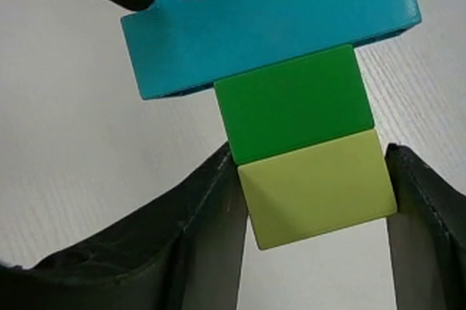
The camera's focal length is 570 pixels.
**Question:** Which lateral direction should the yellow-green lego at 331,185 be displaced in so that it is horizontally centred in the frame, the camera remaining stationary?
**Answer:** Left

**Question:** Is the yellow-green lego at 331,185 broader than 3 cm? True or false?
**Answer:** False

